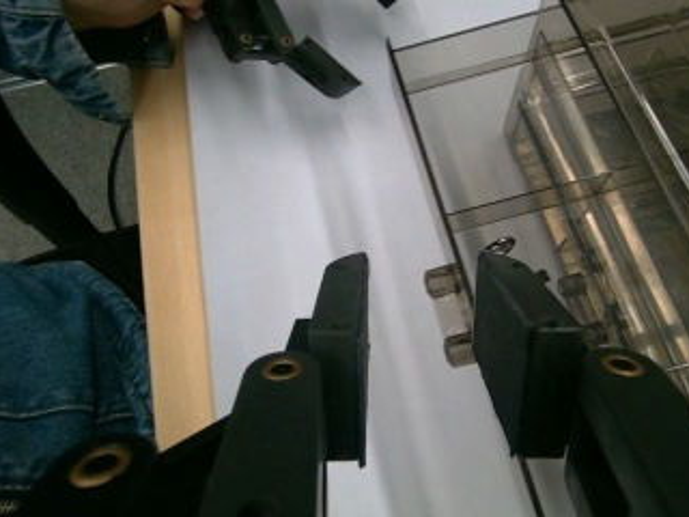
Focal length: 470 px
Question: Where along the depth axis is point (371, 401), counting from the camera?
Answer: 234 millimeters

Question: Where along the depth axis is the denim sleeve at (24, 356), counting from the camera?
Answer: 274 millimeters

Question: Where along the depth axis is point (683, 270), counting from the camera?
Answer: 146 millimeters

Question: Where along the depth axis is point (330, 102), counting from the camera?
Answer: 302 millimeters

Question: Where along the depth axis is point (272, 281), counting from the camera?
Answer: 264 millimeters

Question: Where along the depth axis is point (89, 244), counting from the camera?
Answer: 442 millimeters

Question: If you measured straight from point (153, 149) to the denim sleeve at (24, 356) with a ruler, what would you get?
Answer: 149 millimeters

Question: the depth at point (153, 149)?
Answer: 332 millimeters

